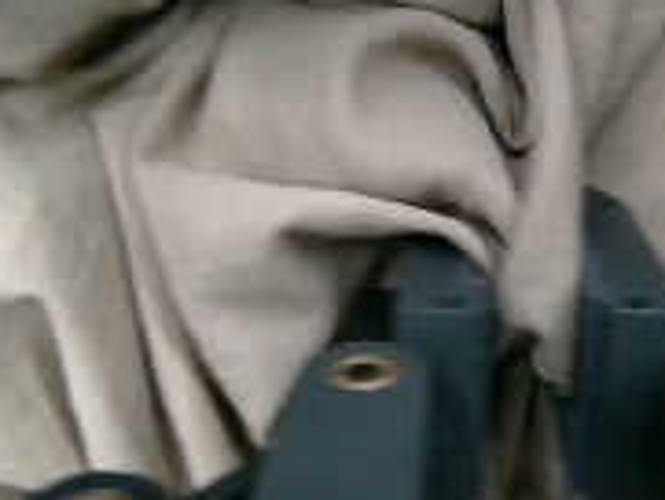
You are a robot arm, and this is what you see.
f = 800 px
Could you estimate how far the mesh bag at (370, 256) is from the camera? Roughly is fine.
no mesh bag in this image
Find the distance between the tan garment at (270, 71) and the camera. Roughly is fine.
~91 millimeters
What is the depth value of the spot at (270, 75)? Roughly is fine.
~91 millimeters
